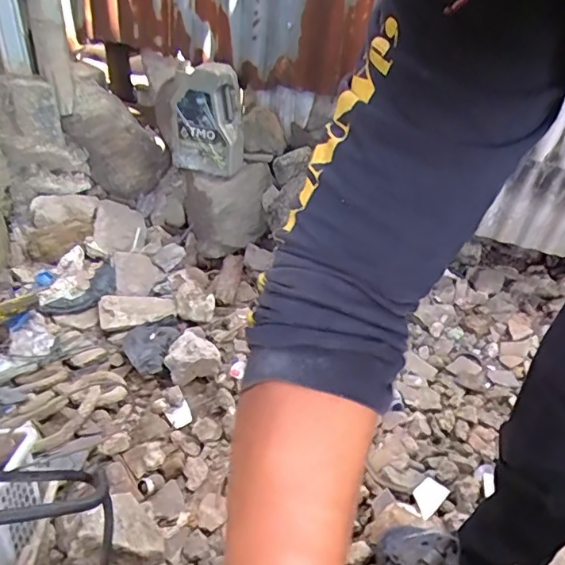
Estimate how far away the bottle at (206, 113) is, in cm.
159.3
